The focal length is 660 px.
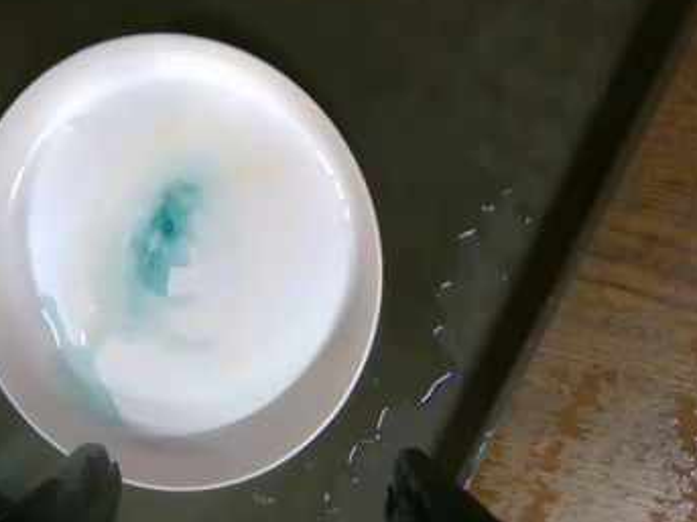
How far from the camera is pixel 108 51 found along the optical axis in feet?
0.874

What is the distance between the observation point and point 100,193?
0.283 metres

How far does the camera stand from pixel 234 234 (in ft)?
0.900

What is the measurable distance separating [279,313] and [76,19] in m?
0.163

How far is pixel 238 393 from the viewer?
11.13 inches

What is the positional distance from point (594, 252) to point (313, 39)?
5.35 inches

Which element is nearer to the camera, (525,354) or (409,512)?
(409,512)

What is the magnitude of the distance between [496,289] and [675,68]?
100 millimetres

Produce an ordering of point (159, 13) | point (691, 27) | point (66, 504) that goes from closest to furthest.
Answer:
point (66, 504) → point (691, 27) → point (159, 13)

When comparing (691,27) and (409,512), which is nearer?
(409,512)

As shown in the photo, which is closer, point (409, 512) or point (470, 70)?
point (409, 512)

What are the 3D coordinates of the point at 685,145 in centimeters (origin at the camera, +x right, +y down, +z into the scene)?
(11.8, -4.2, 25.3)

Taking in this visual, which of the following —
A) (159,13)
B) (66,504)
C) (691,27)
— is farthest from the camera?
(159,13)

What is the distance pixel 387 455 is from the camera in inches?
10.99

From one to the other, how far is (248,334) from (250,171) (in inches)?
2.70

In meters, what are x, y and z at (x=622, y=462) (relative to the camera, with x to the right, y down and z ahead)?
(0.100, 0.075, 0.266)

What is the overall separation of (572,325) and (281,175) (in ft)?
0.410

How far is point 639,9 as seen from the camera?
0.821 ft

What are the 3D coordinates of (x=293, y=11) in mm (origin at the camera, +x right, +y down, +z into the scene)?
(-23, -103, 267)

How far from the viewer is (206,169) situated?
0.274m

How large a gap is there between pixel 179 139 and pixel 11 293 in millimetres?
109

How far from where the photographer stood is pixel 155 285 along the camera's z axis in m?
0.283

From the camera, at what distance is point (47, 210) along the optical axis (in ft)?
0.941
